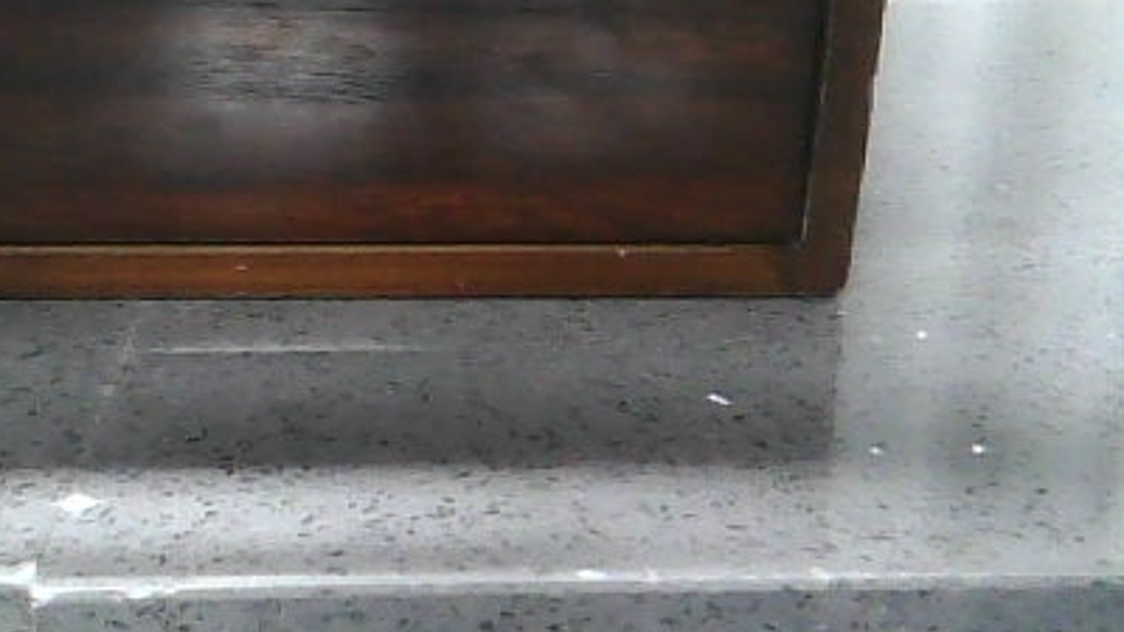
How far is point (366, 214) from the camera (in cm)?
34.1
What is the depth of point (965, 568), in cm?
23.9
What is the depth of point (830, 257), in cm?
34.1
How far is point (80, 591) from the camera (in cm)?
23.7
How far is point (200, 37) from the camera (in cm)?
32.2
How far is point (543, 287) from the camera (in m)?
0.34
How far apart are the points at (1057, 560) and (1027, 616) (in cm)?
1.1
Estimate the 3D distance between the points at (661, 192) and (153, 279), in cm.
12.7
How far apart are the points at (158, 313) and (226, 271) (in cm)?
2.0
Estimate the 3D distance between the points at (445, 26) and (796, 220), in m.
0.10
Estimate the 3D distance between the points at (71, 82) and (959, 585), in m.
0.22
